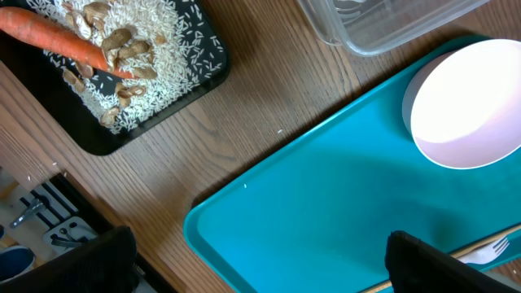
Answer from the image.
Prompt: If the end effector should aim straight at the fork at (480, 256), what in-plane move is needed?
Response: Slide 0.294 m to the right and 0.213 m down.

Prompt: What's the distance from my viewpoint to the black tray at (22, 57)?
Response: Estimated at 0.273 m.

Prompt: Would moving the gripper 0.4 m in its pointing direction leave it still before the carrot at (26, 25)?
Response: no

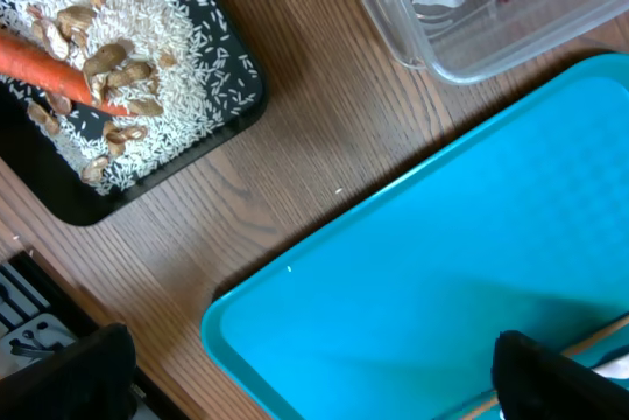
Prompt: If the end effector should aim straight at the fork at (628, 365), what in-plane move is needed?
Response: Slide 0.293 m to the right and 0.211 m down.

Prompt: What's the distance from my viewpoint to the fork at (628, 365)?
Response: Estimated at 0.350 m.

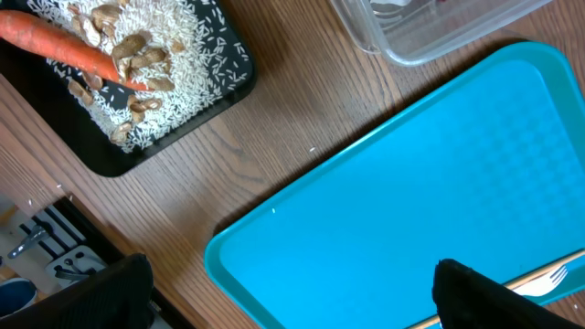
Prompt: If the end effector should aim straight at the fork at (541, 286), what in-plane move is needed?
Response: Slide 0.296 m to the right and 0.212 m down.

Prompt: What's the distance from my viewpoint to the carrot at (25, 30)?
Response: Estimated at 0.244 m.

